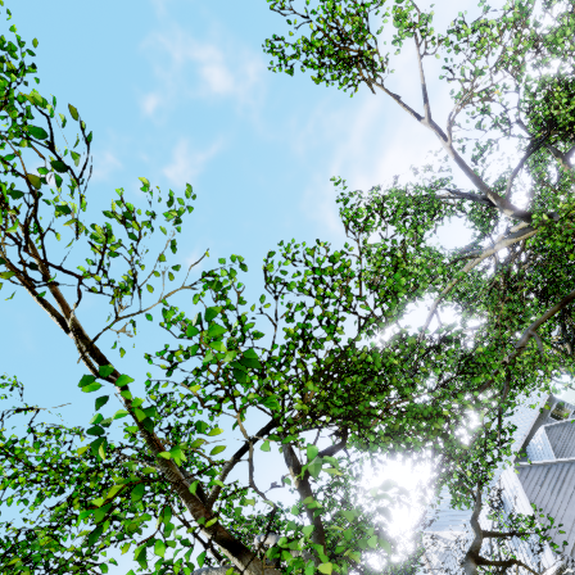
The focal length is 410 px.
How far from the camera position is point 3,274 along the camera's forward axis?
3.55 metres

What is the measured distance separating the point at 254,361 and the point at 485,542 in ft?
90.0

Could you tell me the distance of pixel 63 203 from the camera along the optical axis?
4.31 meters

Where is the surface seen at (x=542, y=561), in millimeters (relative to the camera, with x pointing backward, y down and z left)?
(-17089, 12520, -11592)

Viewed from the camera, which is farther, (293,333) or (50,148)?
(293,333)

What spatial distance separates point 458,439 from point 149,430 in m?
5.39

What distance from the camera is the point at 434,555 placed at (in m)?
29.3

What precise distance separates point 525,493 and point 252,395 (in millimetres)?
21066

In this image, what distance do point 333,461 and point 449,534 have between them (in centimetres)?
3136

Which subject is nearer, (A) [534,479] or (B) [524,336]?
(B) [524,336]

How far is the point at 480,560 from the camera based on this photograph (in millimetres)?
6926

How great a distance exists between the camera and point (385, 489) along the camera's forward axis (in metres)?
2.36

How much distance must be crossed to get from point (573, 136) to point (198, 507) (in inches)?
559

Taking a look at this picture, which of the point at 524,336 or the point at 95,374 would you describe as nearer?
the point at 95,374

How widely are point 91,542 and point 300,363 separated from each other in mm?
4476

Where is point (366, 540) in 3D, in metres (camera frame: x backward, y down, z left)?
(-2.52, 1.68, -0.52)

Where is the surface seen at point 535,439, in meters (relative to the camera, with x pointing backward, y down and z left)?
(-27.93, 11.02, -17.76)

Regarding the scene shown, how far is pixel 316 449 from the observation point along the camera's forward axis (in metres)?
2.54

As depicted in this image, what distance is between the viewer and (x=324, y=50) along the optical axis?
37.1ft

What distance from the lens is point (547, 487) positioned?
19317 millimetres

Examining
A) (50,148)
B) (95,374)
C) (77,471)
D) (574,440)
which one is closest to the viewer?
(50,148)

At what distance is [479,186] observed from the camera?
40.8 feet

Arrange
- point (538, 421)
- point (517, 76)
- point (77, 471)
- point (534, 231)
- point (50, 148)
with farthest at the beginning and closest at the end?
1. point (538, 421)
2. point (534, 231)
3. point (517, 76)
4. point (77, 471)
5. point (50, 148)
